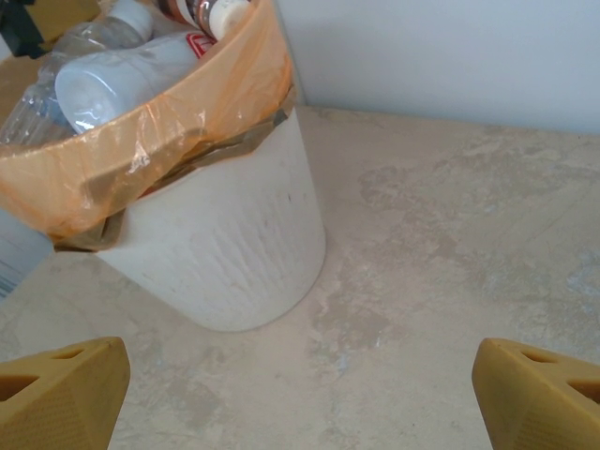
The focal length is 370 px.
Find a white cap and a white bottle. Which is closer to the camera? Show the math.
White cap: pixel (142, 19), depth: about 27.2 cm
White bottle: pixel (105, 84), depth: about 19.8 cm
Depths: 19.8 < 27.2
Answer: white bottle
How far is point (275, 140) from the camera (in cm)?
26.8
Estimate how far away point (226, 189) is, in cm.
25.7
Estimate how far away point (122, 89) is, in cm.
20.3
